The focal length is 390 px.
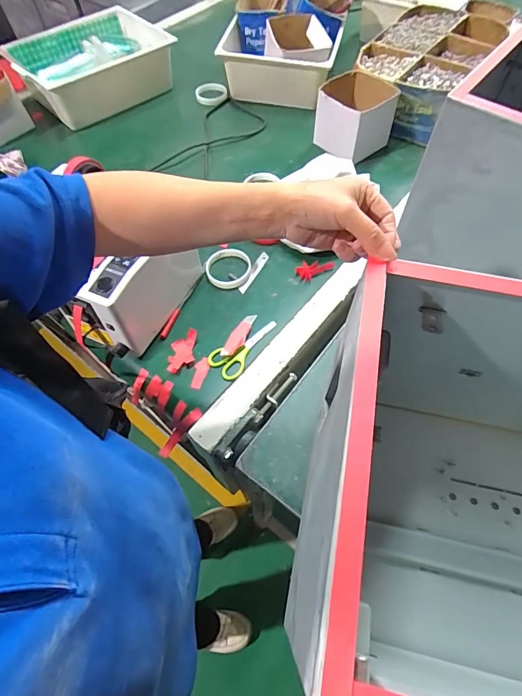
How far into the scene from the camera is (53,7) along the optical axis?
159.9 centimetres

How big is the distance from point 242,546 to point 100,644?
1.00m

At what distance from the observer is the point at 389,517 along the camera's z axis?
20.26 inches

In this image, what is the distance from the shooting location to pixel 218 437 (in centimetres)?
56.6

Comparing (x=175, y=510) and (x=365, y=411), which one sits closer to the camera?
(x=365, y=411)

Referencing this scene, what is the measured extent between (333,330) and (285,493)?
277 millimetres

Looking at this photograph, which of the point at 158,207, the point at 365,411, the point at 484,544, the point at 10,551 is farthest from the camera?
the point at 484,544

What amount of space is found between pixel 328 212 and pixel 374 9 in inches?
47.10

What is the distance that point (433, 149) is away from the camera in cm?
50.1

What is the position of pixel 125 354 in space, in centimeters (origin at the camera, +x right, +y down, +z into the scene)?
(-21.3, 0.9, 61.2)

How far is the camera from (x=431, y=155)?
507mm

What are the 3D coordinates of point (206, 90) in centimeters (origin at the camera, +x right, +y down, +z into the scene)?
(-13.9, -66.0, 98.9)

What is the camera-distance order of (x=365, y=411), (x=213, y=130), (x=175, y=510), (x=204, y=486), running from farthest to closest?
(x=204, y=486)
(x=213, y=130)
(x=175, y=510)
(x=365, y=411)

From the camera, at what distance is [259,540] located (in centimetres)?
116.9

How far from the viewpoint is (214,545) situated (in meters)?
1.17

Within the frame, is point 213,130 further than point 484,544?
Yes

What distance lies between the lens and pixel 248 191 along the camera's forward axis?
324mm

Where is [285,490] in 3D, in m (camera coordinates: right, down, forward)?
(0.033, 0.194, 0.532)

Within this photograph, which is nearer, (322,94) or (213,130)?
(322,94)

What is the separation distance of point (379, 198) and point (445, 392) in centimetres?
30.4

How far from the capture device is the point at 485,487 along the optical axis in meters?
0.54

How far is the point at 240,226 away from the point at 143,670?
1.196ft

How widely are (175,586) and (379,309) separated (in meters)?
0.34
